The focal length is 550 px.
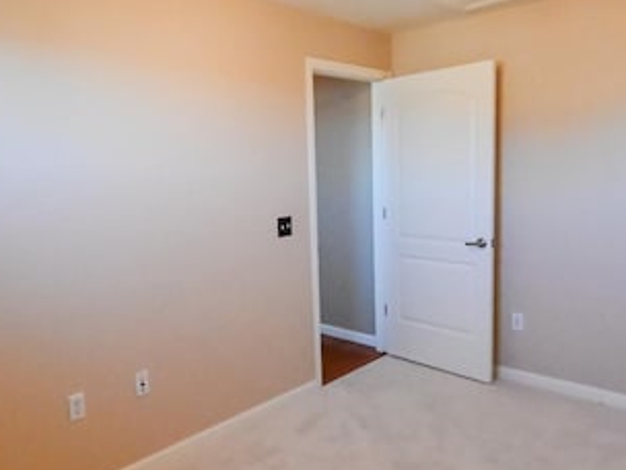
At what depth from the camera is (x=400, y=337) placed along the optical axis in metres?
3.95

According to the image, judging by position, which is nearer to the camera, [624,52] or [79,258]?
[79,258]

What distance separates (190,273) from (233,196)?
0.47 meters

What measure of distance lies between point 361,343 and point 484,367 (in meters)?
1.11

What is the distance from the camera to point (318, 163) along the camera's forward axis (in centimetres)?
441

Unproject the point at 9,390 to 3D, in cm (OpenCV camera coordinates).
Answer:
(-119, 61, 205)

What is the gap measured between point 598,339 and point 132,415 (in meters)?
2.55

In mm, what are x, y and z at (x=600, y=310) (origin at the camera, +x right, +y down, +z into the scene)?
(1585, 414, 3207)

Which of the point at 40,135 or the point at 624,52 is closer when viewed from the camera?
the point at 40,135

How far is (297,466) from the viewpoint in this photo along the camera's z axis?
2.55 m

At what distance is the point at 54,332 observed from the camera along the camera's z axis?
2176 mm

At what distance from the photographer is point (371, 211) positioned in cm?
415

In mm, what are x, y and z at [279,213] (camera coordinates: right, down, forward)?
(-208, -128, 3119)

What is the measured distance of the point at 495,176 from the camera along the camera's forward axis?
3453mm

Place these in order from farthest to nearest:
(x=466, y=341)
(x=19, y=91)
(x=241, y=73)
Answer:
(x=466, y=341) > (x=241, y=73) > (x=19, y=91)

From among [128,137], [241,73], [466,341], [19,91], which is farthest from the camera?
[466,341]

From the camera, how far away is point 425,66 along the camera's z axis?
375 cm

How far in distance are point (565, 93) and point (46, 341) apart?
299 cm

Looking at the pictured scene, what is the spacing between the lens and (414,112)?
3.67 metres

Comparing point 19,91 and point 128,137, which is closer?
point 19,91

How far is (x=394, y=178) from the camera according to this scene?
150 inches

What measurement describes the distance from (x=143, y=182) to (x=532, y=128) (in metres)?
2.29

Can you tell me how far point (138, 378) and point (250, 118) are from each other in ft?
4.73
